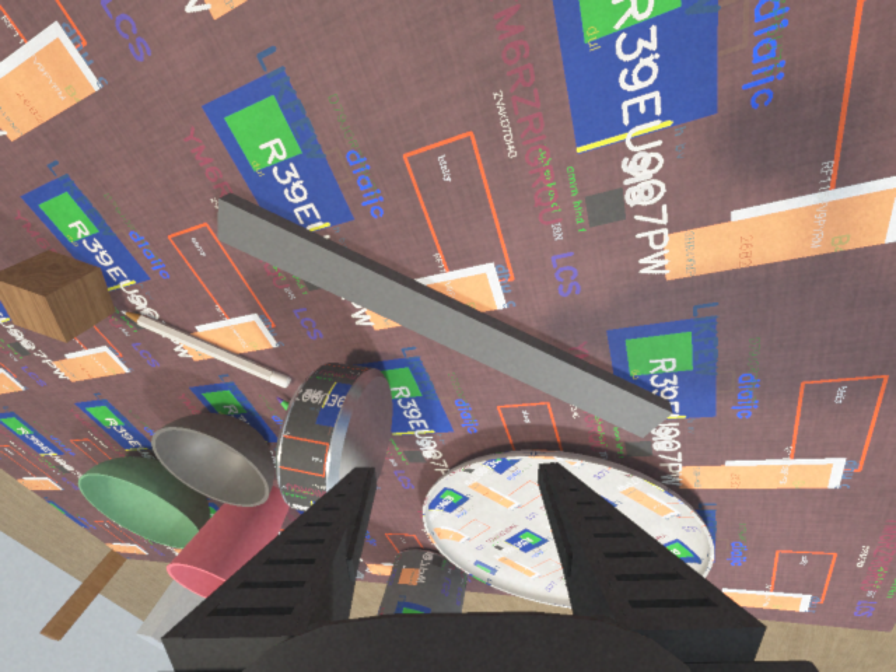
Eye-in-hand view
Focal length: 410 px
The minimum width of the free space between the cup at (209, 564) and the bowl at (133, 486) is 0.7 in.
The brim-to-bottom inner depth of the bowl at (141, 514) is 1.4 in.
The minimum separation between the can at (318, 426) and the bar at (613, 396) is 1.3 in.
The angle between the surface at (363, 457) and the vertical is 0°.
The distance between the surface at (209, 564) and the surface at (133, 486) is 7.4 in.
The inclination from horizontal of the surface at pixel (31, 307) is 0°.
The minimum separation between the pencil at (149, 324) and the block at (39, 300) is 0.4 in.
